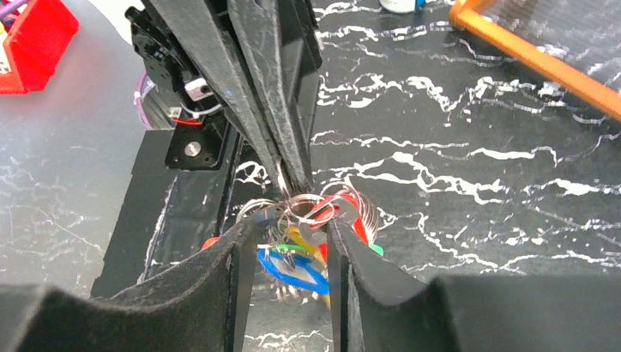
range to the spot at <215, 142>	44 cm.
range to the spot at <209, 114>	46 cm.
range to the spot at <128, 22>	35 cm.
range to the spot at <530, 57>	41 cm.
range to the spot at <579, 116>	39 cm.
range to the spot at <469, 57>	45 cm.
